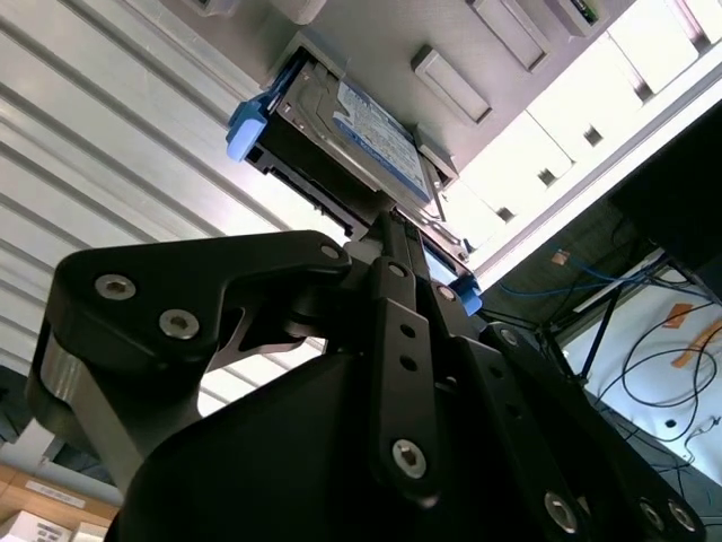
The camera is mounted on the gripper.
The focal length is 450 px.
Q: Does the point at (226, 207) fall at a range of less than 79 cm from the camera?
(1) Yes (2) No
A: 1
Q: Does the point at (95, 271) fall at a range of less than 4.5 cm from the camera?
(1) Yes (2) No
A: 2
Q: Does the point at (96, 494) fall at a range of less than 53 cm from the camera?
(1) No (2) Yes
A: 1
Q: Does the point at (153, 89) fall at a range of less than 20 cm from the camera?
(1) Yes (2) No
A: 2
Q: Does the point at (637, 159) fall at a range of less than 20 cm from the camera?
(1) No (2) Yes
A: 1
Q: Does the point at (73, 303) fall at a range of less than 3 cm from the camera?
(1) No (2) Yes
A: 1
